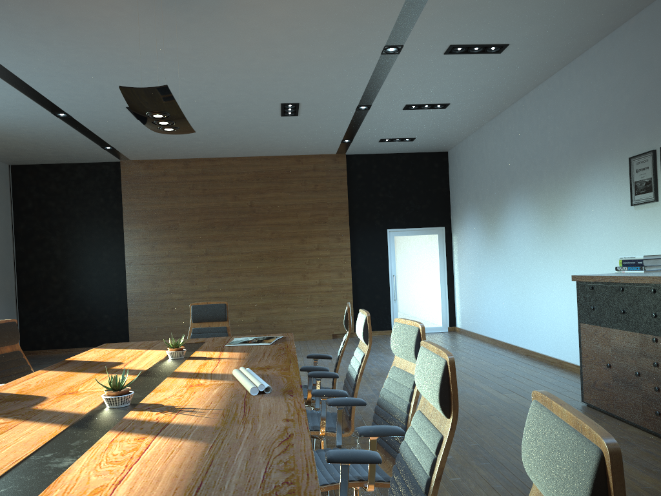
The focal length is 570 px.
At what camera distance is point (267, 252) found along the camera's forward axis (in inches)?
448

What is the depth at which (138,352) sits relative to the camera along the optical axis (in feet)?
15.3

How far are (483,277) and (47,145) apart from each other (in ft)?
25.6

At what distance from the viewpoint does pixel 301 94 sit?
752 centimetres

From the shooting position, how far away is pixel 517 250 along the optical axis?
28.1ft

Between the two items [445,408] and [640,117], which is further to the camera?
[640,117]

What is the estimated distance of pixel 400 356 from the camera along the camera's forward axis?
118 inches

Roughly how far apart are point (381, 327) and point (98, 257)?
5.78 metres

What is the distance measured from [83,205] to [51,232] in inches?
31.9

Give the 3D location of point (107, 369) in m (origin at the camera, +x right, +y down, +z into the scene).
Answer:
(-1.51, 0.64, 3.87)

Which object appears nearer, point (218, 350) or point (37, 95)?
point (218, 350)

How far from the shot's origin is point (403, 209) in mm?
11714

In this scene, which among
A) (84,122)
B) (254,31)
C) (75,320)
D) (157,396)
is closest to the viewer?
(157,396)

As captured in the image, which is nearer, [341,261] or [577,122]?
[577,122]

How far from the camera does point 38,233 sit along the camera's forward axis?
11.1 metres

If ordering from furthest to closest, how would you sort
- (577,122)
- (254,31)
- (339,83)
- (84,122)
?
(84,122)
(339,83)
(577,122)
(254,31)

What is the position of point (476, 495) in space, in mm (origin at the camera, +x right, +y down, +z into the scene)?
(878, 1328, 3434)

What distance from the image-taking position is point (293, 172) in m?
11.4

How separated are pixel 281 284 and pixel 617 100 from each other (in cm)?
706

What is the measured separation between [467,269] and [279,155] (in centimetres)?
431

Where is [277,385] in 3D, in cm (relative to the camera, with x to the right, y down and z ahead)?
(-28, 59, 304)

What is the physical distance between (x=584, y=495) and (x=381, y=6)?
16.4 ft

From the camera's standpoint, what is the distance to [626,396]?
4.73m
